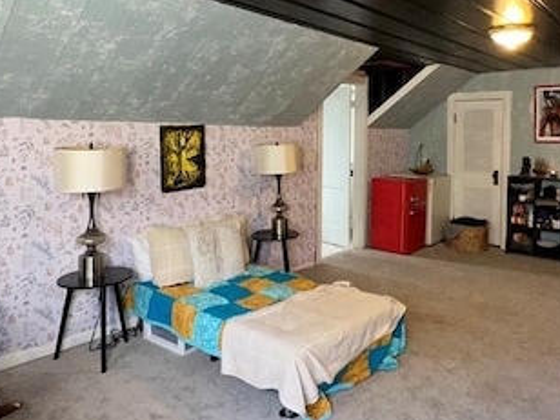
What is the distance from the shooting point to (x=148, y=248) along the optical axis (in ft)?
11.6

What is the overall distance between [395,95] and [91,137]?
351 cm

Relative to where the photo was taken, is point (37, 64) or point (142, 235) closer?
point (37, 64)

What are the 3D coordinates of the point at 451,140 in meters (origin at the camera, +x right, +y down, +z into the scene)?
(2.30, -0.93, 6.15)

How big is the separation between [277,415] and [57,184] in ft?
6.09

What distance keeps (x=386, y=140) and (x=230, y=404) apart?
4.26 m

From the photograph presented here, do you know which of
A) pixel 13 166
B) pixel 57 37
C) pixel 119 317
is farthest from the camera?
pixel 119 317

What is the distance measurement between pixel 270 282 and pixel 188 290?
0.56 meters

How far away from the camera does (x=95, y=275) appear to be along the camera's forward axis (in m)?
3.33

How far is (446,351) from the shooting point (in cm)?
324

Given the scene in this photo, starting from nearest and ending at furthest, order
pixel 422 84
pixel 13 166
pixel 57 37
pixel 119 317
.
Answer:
pixel 57 37 < pixel 13 166 < pixel 119 317 < pixel 422 84

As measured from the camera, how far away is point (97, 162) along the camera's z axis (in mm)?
3092

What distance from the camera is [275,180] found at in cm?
487

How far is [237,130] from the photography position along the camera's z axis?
174 inches

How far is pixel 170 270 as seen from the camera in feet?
11.6

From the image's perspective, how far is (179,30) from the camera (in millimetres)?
2926

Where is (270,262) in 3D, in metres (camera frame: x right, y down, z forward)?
(-0.07, 0.49, 5.03)

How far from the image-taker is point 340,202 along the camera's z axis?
617 cm

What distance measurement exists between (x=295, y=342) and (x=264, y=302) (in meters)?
0.68

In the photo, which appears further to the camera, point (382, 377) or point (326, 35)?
point (326, 35)

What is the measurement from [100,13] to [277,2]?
38.1 inches

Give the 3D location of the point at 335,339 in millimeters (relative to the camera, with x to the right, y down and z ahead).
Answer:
(315, 665, 2696)

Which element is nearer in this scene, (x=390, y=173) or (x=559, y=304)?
(x=559, y=304)
